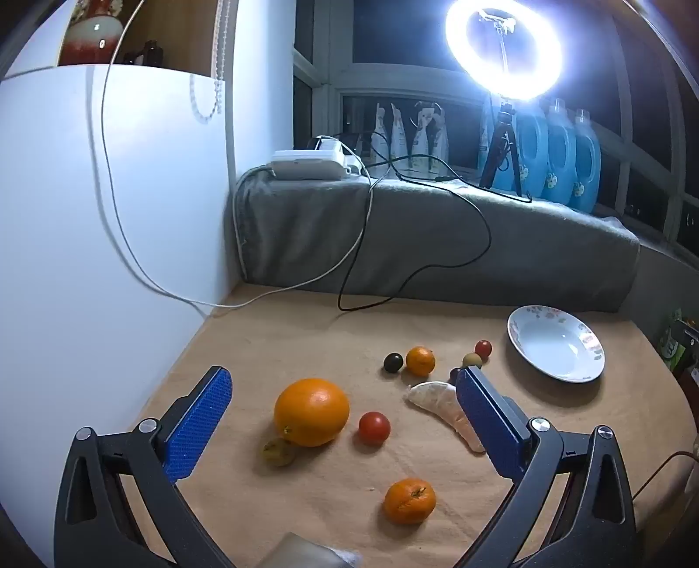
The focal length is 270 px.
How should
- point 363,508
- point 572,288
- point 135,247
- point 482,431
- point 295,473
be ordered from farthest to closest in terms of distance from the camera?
1. point 572,288
2. point 135,247
3. point 295,473
4. point 363,508
5. point 482,431

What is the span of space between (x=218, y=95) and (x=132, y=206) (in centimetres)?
23.6

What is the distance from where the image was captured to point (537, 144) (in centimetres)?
46.9

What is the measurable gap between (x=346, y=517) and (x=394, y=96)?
1.22 m

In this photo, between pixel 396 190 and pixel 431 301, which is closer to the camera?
pixel 396 190

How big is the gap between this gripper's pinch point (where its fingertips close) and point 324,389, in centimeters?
11.3

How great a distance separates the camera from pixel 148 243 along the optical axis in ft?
0.82

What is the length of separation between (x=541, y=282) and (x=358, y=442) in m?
0.41

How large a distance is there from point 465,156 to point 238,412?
1.11 m

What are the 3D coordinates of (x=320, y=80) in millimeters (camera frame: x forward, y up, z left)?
(815, 820, 91)

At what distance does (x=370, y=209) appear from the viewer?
1.275 ft

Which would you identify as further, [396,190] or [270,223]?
[270,223]

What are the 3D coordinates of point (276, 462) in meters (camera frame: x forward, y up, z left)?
(0.192, -0.148, 0.058)

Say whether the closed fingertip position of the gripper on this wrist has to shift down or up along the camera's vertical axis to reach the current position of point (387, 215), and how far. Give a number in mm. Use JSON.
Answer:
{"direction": "up", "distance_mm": 147}

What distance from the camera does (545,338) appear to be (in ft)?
1.09

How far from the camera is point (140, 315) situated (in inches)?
9.66

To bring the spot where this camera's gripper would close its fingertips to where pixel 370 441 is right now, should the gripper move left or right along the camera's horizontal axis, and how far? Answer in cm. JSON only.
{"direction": "right", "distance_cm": 2.5}

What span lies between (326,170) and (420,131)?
54.6cm

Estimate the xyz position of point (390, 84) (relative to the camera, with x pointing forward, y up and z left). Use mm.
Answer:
(842, 825, -187)

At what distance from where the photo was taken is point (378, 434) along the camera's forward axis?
22.0 cm

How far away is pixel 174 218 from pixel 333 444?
12.78 inches

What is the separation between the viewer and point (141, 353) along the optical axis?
244 mm

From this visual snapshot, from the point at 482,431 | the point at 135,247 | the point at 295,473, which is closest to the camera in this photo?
the point at 482,431

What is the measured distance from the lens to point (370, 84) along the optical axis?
85.5 cm

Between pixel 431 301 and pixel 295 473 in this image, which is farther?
pixel 431 301

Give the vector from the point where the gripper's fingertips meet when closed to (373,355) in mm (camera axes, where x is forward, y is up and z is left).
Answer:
(206, -50, -38)

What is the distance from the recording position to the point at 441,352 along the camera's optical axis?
337mm
